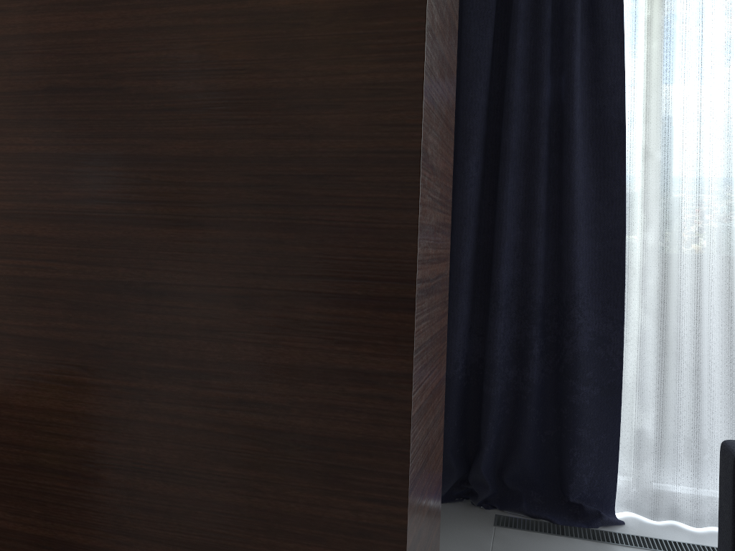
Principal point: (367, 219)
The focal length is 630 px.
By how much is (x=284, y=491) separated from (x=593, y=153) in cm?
201

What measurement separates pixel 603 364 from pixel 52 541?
209cm

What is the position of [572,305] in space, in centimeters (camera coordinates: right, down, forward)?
(85, 36, 264)

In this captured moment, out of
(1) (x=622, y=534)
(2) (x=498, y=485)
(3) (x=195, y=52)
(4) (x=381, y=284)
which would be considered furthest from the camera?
(2) (x=498, y=485)

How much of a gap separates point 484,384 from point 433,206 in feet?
5.23

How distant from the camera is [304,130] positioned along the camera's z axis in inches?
49.7

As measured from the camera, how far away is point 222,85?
131cm

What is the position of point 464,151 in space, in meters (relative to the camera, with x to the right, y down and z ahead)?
(0.42, -0.29, 2.76)

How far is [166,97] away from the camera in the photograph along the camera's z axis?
1.35 meters

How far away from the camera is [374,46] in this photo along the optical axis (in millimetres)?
1231

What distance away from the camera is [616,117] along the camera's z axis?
105 inches

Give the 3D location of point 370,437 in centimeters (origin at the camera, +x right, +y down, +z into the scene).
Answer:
(1, 41, 120)

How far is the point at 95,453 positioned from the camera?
1.35 m

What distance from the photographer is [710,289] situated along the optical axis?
2.62m

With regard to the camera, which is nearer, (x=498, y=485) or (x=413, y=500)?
(x=413, y=500)

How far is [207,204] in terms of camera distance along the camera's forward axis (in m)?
1.31

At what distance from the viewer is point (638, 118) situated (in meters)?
2.71

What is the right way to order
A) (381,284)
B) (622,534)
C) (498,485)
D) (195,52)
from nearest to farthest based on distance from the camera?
(381,284)
(195,52)
(622,534)
(498,485)

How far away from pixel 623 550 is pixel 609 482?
0.32m

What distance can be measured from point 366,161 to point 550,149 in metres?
1.74

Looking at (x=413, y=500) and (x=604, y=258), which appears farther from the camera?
(x=604, y=258)

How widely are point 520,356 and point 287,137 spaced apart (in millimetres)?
1828

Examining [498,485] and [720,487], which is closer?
[720,487]
